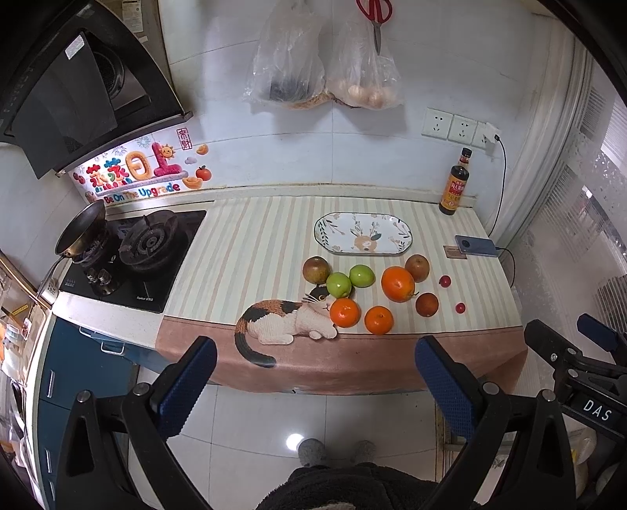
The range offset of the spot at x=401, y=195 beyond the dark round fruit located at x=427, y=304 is 27 cm.
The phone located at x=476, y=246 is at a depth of 64 cm.
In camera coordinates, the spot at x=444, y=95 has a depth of 47 cm.
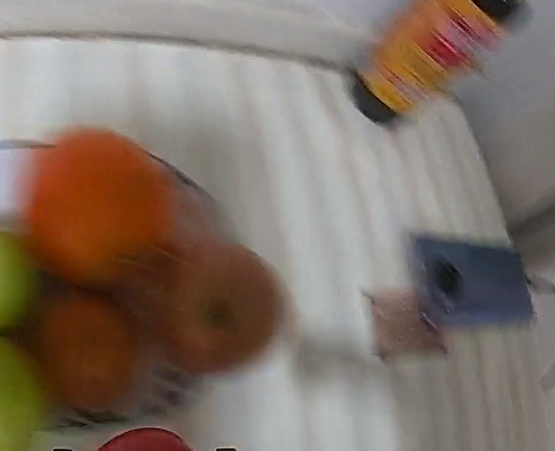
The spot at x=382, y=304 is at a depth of 37 cm.
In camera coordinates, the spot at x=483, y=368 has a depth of 41 cm.
